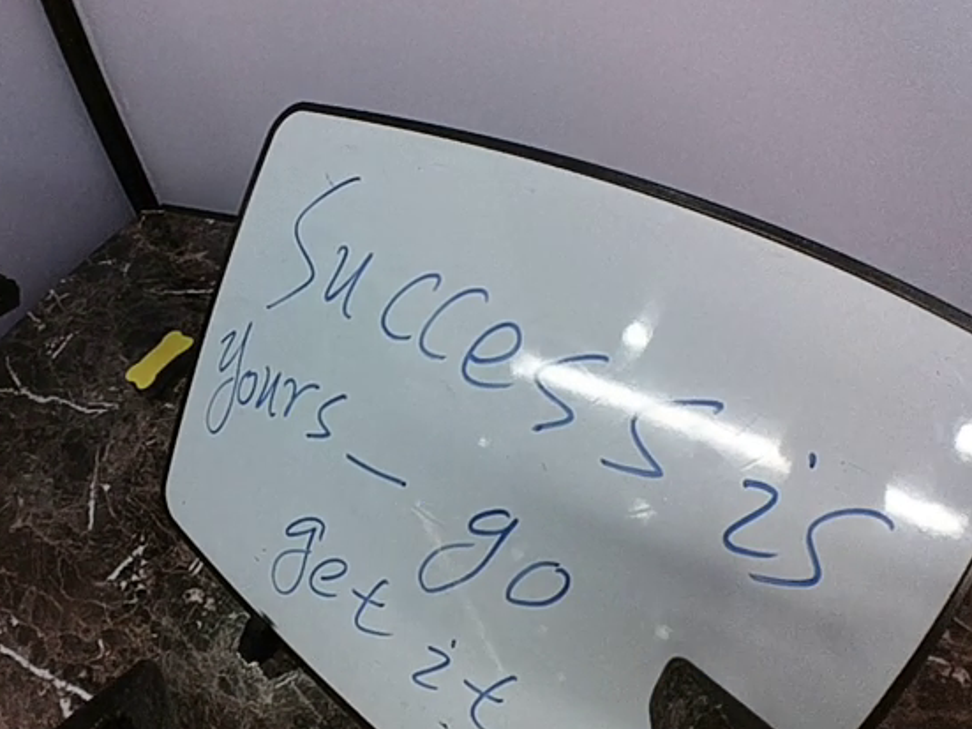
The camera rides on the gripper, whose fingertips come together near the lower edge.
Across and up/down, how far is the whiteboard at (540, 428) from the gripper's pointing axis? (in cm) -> right: 5.2 / down: 2.9
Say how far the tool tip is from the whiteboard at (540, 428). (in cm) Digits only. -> 16.0
